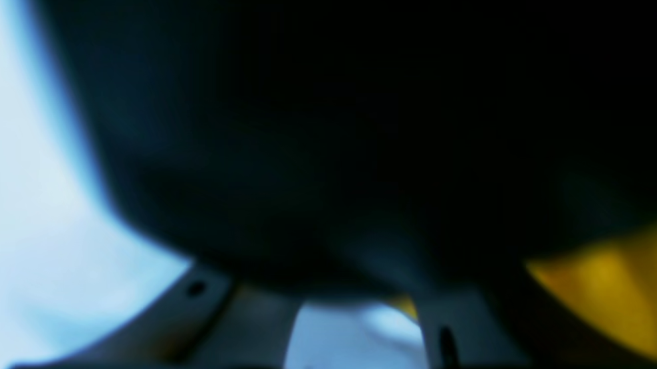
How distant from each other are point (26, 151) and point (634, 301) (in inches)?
11.97

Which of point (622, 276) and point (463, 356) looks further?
point (622, 276)

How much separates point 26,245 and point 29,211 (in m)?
0.020

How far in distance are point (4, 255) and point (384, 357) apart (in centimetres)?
22.7

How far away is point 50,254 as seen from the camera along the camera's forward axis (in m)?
0.213

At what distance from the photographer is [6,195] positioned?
0.766ft

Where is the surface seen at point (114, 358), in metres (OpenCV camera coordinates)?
(-0.028, 0.022, 0.050)

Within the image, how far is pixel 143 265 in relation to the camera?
185 mm

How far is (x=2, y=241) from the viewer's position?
230mm

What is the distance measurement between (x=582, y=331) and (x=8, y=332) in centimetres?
27.9

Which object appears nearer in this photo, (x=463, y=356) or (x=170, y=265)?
(x=463, y=356)

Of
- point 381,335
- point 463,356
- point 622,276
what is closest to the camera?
point 463,356

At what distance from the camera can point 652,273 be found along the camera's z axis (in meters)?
0.094

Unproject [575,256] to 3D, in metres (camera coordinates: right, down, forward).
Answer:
(0.074, 0.022, 0.102)

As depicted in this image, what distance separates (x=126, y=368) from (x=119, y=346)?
1.4 cm

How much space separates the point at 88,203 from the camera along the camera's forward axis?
0.206m

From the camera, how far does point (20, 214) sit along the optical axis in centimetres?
22.7

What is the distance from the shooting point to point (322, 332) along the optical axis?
156 mm

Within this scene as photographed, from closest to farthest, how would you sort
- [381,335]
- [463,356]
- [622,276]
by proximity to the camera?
[463,356] → [622,276] → [381,335]

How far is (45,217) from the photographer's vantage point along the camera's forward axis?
219 mm

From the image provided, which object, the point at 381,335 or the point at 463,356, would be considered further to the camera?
the point at 381,335

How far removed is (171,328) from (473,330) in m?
0.049

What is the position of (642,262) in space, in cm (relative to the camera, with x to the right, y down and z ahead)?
(9.0, 2.3, 9.6)
